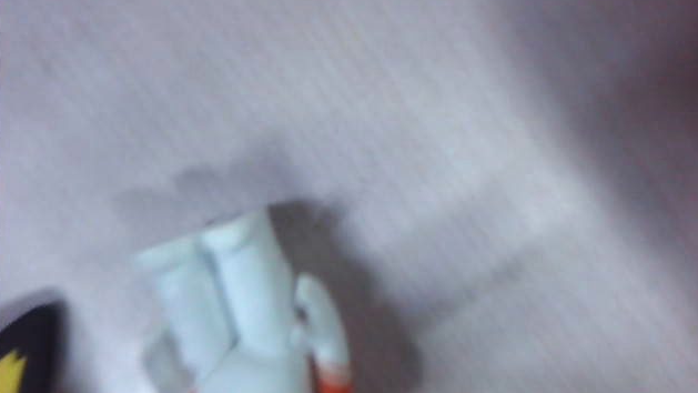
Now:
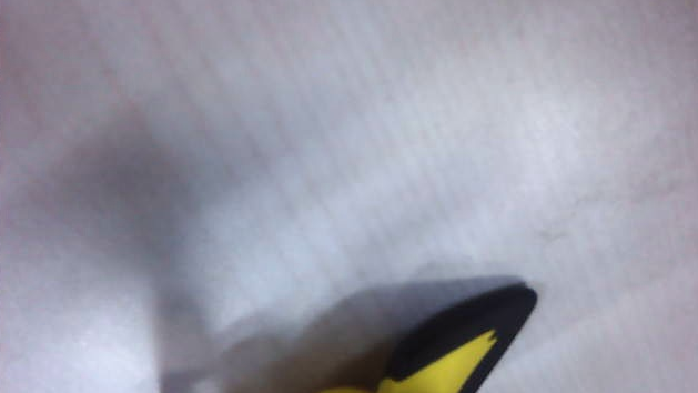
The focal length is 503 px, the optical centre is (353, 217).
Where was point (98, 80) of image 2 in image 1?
out of view
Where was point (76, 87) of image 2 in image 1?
out of view
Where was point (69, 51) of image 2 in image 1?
out of view
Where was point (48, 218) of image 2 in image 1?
out of view
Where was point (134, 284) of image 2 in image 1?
out of view
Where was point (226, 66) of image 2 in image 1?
out of view
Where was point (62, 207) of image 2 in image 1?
out of view
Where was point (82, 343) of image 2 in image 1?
out of view
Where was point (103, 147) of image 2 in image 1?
out of view
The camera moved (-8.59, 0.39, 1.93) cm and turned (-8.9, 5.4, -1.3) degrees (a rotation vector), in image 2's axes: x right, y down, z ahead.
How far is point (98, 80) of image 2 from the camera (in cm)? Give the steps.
Same point in image 1: out of view, so can't triangulate
Estimated depth ≈ 6.8 cm
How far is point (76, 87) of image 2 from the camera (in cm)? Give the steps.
Same point in image 1: out of view, so can't triangulate
Estimated depth ≈ 6.8 cm
